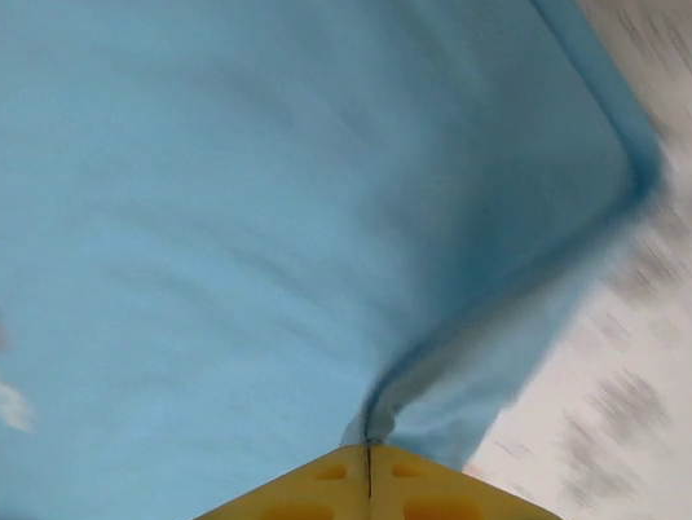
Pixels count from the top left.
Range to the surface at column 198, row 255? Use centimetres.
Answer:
Approximately 19.7 centimetres.
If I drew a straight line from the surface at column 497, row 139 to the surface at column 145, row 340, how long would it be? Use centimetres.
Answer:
That's roughly 17.4 centimetres.
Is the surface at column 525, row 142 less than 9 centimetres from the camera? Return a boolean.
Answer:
false
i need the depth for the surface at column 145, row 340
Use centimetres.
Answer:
22.8 centimetres.
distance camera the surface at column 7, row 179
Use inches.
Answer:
Maybe 9.0 inches.
